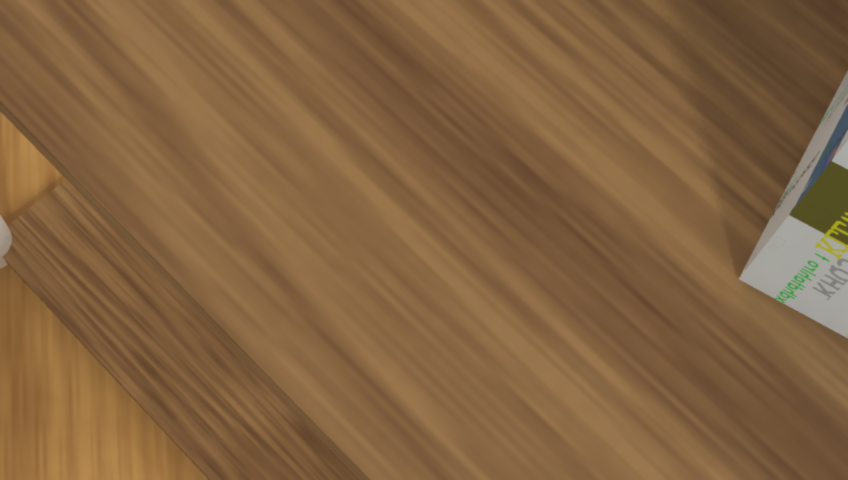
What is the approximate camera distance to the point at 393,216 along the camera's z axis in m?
0.21

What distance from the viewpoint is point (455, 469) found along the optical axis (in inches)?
7.68

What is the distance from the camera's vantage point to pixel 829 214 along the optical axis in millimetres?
180

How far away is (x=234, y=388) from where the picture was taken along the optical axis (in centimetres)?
47.7

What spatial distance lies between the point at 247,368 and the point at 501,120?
282mm

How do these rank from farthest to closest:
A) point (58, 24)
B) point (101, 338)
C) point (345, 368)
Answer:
point (101, 338), point (58, 24), point (345, 368)

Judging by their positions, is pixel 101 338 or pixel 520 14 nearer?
pixel 520 14

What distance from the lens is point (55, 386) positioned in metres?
0.48

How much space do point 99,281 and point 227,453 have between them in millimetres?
88

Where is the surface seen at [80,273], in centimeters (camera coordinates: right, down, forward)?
(-13.7, 1.3, 49.2)

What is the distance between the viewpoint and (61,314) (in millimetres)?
485

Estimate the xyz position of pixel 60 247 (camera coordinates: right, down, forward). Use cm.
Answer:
(-14.6, 0.3, 49.6)

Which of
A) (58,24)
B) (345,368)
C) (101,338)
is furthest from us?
(101,338)

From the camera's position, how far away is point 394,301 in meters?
0.21

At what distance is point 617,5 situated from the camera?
231 millimetres

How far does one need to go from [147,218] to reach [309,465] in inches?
10.73

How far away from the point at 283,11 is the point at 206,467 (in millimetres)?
276

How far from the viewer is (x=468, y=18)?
0.23 meters

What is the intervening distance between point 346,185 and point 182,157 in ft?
0.10

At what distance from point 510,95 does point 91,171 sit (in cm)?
7.5

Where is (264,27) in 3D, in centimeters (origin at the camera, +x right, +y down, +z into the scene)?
(-2.9, -3.9, 22.5)

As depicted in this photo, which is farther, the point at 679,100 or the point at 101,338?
the point at 101,338
